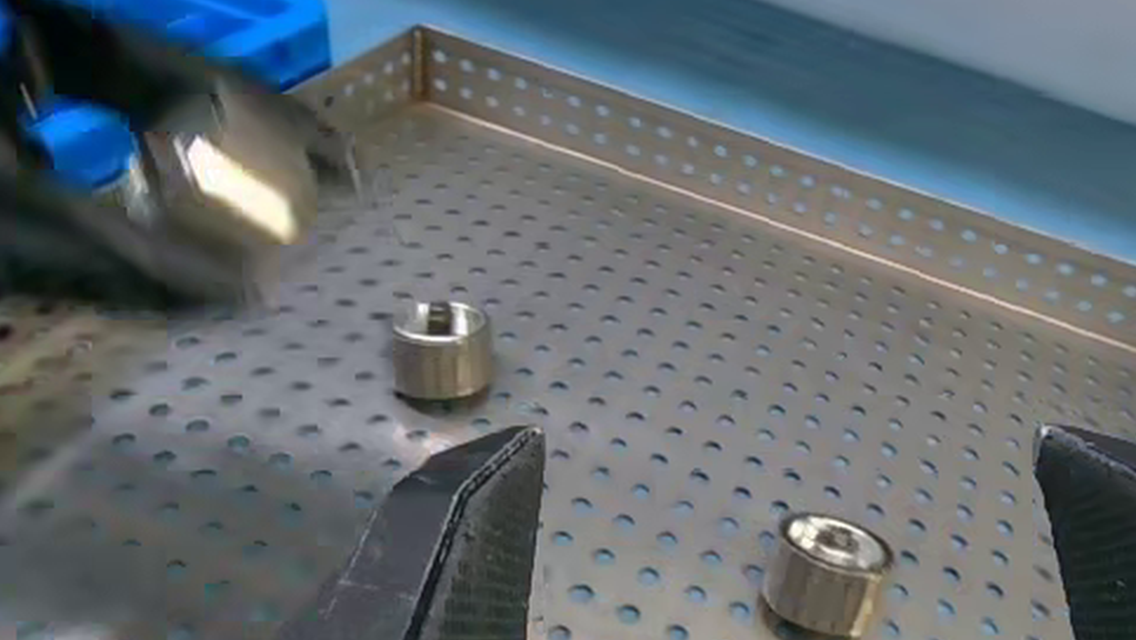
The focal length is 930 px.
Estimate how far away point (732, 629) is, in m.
0.268
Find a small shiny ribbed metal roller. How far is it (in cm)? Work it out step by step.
Pixel: (826, 568)
Edges: (771, 556), (876, 591)
Span in the image = √((876 - 771)² + (591 - 556)²) = 111 px
Real span ≈ 3.1 cm
Distance from the camera = focal length × real span / span in the image = 930 × 3.1 / 111 = 26.0 cm
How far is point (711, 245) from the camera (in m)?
0.419
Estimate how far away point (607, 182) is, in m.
0.444
